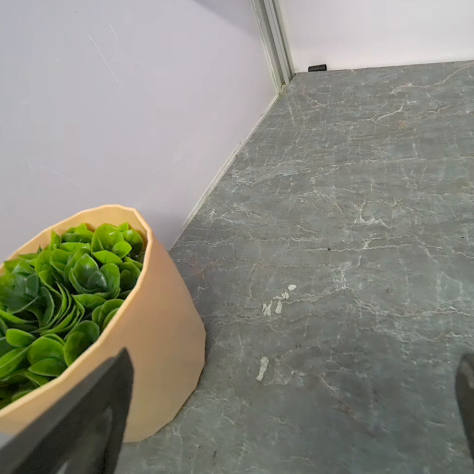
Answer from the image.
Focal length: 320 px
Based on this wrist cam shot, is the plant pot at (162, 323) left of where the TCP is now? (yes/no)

Yes.

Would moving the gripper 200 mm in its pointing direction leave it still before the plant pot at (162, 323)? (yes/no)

No.

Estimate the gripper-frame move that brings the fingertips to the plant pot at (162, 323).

Left: 78 mm, down: 79 mm and forward: 94 mm.

